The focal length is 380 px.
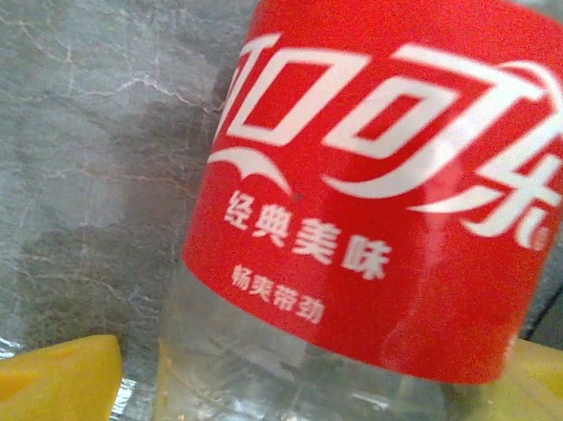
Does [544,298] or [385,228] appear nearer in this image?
[385,228]

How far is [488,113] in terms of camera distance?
50 mm

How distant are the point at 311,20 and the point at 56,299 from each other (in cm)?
8.7

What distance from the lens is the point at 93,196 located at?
0.091m

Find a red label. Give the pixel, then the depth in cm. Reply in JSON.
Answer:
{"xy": [382, 177], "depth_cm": 5.2}

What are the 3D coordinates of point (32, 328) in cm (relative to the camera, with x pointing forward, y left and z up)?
(9.2, 6.2, -3.0)

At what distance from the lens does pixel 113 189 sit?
0.092m

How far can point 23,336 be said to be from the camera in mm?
92

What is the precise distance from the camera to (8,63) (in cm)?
8.2

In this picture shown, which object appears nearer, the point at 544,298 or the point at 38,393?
the point at 38,393

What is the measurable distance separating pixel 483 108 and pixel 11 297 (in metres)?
0.106

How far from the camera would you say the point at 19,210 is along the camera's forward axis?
0.087 metres

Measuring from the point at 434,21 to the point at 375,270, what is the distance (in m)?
0.035

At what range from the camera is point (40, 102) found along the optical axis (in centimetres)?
8.4

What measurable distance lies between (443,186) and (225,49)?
0.067 meters

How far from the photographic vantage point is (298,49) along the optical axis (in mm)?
58

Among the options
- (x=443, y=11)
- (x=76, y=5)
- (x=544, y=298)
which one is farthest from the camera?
(x=544, y=298)

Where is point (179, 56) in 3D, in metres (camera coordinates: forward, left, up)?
(0.091, 0.025, 0.038)
